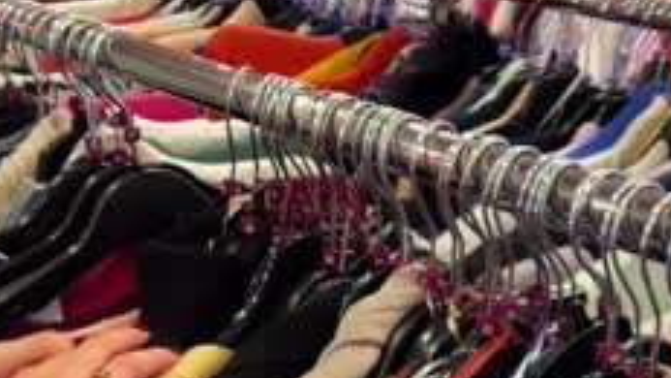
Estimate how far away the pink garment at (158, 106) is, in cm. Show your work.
Edge pixels: (122, 99), (202, 114)
True size ≈ 8.3 cm
Apparent size = √((202 - 122)² + (114 - 99)²) = 81 px
Focal length ≈ 1190 px
Distance from the camera = focal length × true size / apparent size = 1190 × 8.3 / 81 = 121.9 cm
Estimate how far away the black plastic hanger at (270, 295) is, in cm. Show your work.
Edge pixels: (312, 235), (216, 342)
True size ≈ 9.7 cm
Apparent size = √((312 - 216)² + (342 - 235)²) = 144 px
Distance from the camera = focal length × true size / apparent size = 1190 × 9.7 / 144 = 80.2 cm
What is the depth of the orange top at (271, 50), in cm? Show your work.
Edge pixels: (205, 41), (327, 56)
True size ≈ 15.1 cm
Apparent size = √((327 - 205)² + (56 - 41)²) = 123 px
Distance from the camera = focal length × true size / apparent size = 1190 × 15.1 / 123 = 146.1 cm
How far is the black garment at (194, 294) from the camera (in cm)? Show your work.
Edge pixels: (136, 274), (251, 274)
True size ≈ 7.7 cm
Apparent size = 251 - 136 = 115 px
Distance from the camera = focal length × true size / apparent size = 1190 × 7.7 / 115 = 79.7 cm
